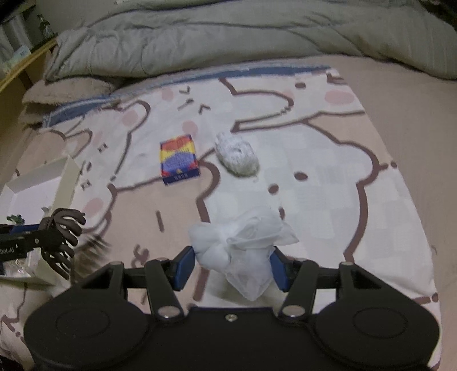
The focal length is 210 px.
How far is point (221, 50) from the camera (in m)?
0.51
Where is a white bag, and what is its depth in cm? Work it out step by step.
Location: (237, 249)
Opposite edges: (218, 271), (266, 206)
Apparent span = sqrt((266 - 218)^2 + (271 - 206)^2) = 81 px
Real span ≈ 5.3 cm
Distance = focal length * real span / apparent span = 210 * 5.3 / 81 = 13.7 cm
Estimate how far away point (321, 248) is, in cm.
23.2
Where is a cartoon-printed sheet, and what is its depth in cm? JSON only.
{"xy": [329, 175], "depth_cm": 28.3}
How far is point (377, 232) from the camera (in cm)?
22.5
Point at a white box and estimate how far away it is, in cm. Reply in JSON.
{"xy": [50, 184], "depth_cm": 37.6}
